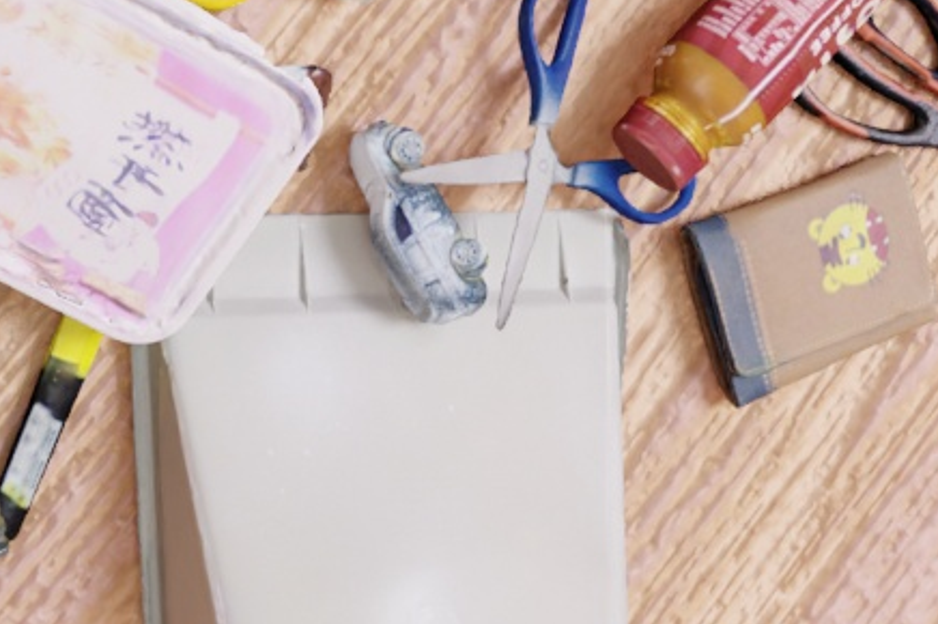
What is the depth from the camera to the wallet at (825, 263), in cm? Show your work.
Edge pixels: (703, 318), (924, 237)
Real size parallel to the image plane ≈ 10.9 cm
Size in pixels = √((924 − 703)² + (318 − 237)²) = 235 px
Focal length ≈ 1970 px
Distance from the camera = focal length × real size ÷ size in pixels = 1970 × 10.9 ÷ 235 = 91.4 cm
